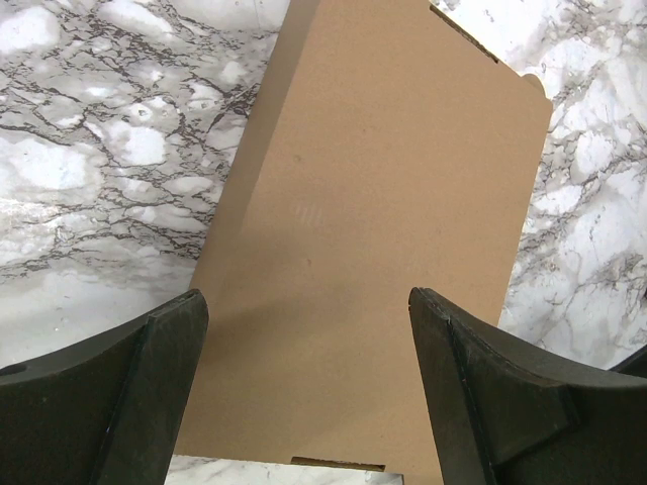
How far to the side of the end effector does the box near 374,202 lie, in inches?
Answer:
1.3 in right
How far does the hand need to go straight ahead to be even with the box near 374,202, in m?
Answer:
0.070 m
